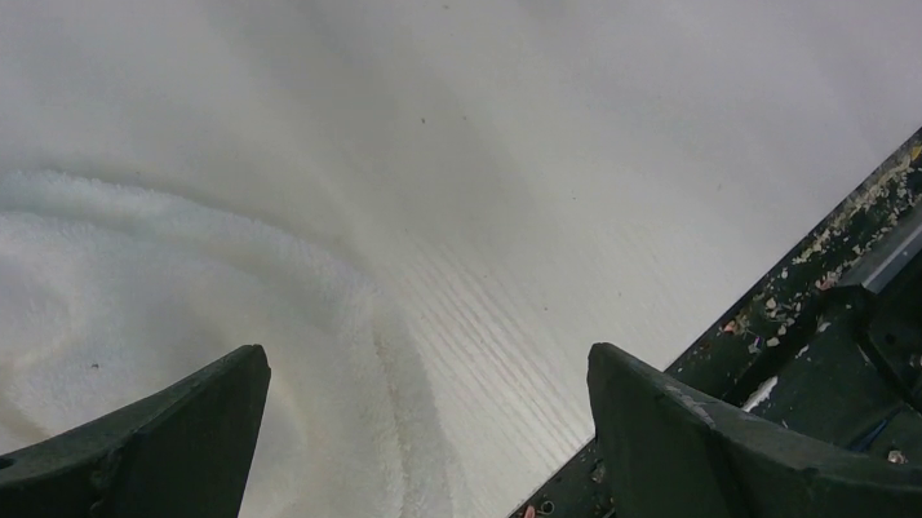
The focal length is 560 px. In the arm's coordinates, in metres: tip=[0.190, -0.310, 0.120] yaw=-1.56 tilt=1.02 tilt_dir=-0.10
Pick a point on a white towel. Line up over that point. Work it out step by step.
White towel: at (65, 295)
Where the gripper would land: (398, 358)
Error right in the picture ≈ -0.107 m
Error up in the picture ≈ 0.020 m
Picture right, in the arm's axes = (cos(yaw), sin(yaw)) = (cos(-1.56), sin(-1.56)) = (0.011, -1.000)
Picture up, in the arm's axes = (-sin(yaw), cos(yaw)) = (1.000, 0.011)
Move = error right · picture right + error up · picture up = -0.107 · (0.011, -1.000) + 0.020 · (1.000, 0.011) = (0.019, 0.107) m
Goal = tip + move = (0.190, -0.310) + (0.019, 0.107) = (0.209, -0.203) m
Length of the move = √(0.019² + 0.107²) = 0.109 m
Lined up before the move (within 0.02 m)? 0.109 ≥ 0.02, so no
